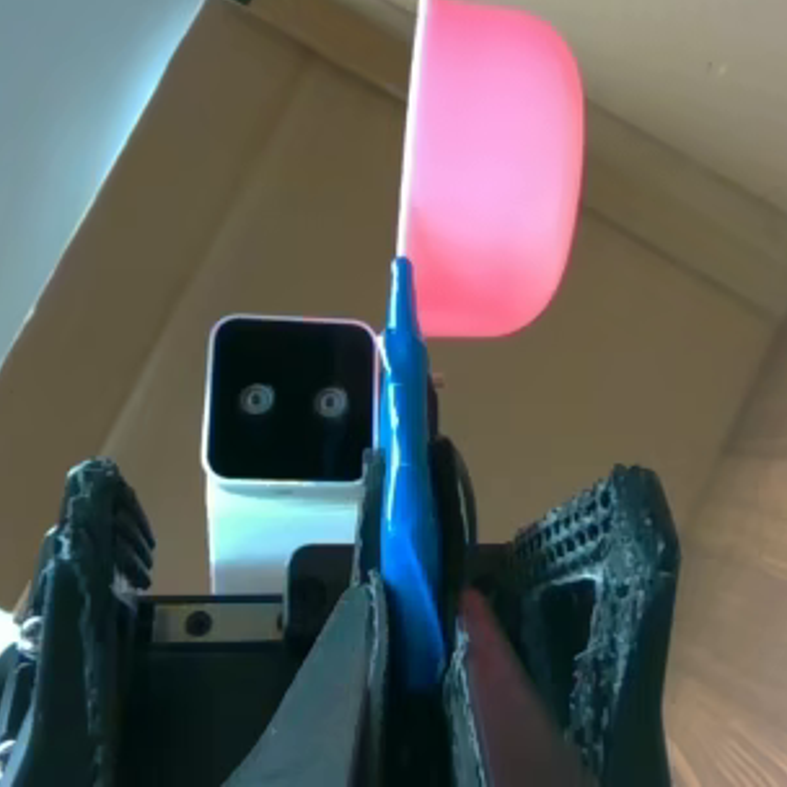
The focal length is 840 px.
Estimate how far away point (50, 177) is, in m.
2.20
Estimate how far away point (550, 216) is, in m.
0.15
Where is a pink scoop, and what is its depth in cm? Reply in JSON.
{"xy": [493, 128], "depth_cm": 14.4}
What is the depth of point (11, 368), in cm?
91.2
